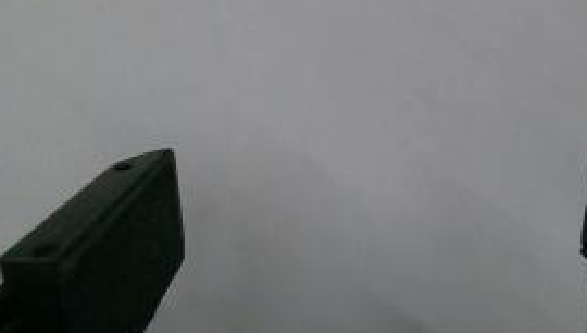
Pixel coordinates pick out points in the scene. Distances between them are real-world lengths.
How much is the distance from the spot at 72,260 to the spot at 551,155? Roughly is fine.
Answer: 17 centimetres.
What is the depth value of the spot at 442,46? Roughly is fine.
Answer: 19 centimetres.
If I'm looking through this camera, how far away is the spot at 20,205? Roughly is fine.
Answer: 13 centimetres.
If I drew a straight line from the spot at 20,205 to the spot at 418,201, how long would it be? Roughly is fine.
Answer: 11 centimetres.
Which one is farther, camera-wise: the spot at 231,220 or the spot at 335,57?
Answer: The spot at 335,57.
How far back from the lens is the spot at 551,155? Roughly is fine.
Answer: 18 centimetres.
